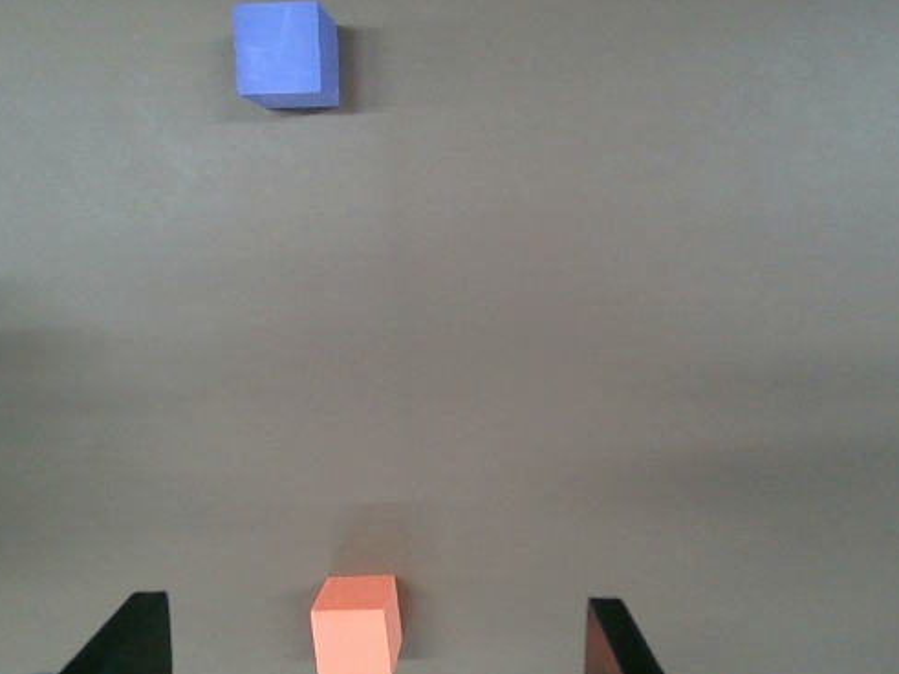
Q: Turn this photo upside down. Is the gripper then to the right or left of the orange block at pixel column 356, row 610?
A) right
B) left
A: B)
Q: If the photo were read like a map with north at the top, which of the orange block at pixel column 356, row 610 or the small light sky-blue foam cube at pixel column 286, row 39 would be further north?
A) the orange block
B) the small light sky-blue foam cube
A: B)
